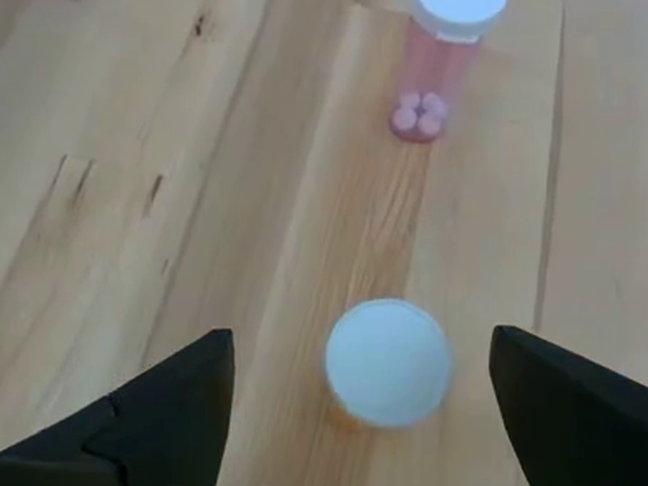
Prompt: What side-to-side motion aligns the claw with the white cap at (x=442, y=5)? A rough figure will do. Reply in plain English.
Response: My estimate is 1 inch right.

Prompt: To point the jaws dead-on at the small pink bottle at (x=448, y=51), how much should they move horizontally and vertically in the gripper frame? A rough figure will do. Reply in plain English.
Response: About 1 inch right and 2 inches up.

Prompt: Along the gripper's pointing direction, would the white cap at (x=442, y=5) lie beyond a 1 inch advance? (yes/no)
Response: Yes.

